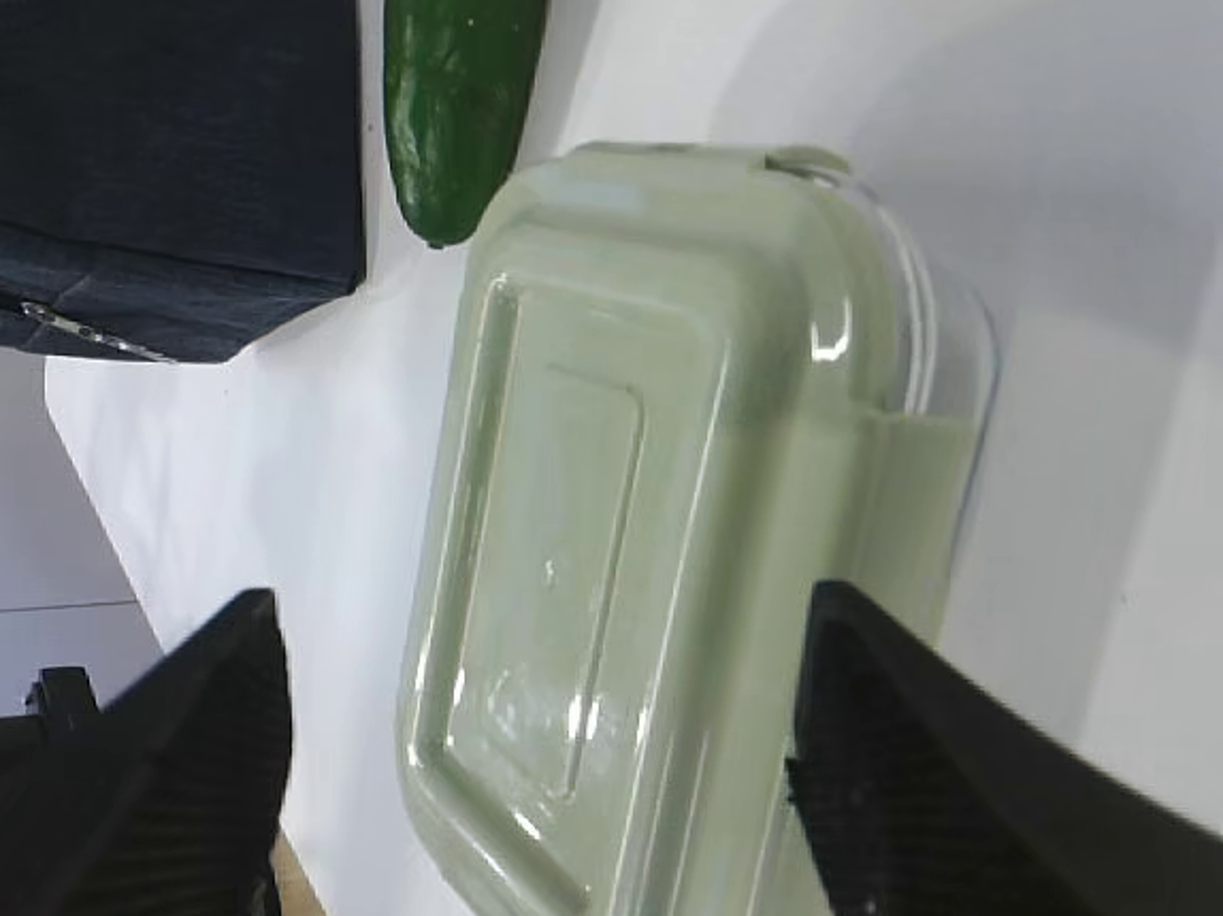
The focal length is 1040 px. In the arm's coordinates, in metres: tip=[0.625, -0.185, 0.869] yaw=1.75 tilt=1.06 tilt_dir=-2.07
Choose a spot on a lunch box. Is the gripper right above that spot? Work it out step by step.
Lunch box: at (648, 542)
Going straight down, the gripper lands at: (1008, 632)
Offset right in the image ≈ -0.022 m
Offset up in the image ≈ 0.015 m
Image right, in the arm's axes = (cos(yaw), sin(yaw)) = (cos(1.75), sin(1.75)) = (-0.178, 0.984)
Image up, in the arm's axes = (-sin(yaw), cos(yaw)) = (-0.984, -0.178)
Move = offset right × image right + offset up × image up = -0.022 × (-0.178, 0.984) + 0.015 × (-0.984, -0.178) = (-0.011, -0.024) m
Target = tip + move = (0.625, -0.185) + (-0.011, -0.024) = (0.614, -0.209) m
Length of the move = √((-0.011)² + (-0.024)²) = 0.026 m
Lined up (within 0.02 m)? 0.026 ≥ 0.02, so no
